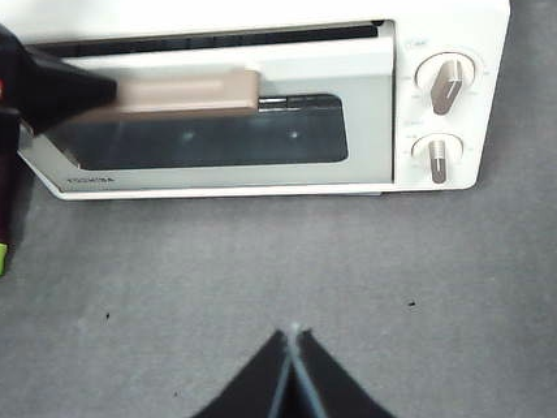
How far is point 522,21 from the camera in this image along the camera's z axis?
603mm

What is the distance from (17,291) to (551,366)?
433 millimetres

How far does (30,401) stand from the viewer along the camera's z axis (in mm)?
456

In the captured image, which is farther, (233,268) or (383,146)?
(233,268)

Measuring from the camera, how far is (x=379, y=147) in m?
0.437

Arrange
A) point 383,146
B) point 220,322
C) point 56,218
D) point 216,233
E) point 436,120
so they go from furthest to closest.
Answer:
point 56,218 → point 216,233 → point 220,322 → point 383,146 → point 436,120

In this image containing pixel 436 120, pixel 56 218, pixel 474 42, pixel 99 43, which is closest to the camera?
pixel 474 42

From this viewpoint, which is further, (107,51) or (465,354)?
(465,354)

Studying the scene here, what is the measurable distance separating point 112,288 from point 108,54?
0.210 m

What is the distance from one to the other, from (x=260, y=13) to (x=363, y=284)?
22.5 centimetres

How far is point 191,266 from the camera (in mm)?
502

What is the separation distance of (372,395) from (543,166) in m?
0.251

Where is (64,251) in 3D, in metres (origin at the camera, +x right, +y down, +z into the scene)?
(-0.191, 0.039, 0.530)

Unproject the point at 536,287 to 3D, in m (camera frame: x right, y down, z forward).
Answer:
(0.198, 0.060, 0.444)

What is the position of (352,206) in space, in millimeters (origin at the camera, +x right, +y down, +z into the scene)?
(64, -2, 511)

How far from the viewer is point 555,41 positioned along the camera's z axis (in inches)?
22.86

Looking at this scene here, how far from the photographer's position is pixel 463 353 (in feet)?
1.393

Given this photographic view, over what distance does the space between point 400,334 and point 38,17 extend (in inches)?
13.06

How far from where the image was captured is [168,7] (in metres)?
0.370

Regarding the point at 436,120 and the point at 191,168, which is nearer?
the point at 436,120

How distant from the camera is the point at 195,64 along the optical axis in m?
0.357

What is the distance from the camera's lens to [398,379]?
42.1 cm

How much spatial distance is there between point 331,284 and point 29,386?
0.250m
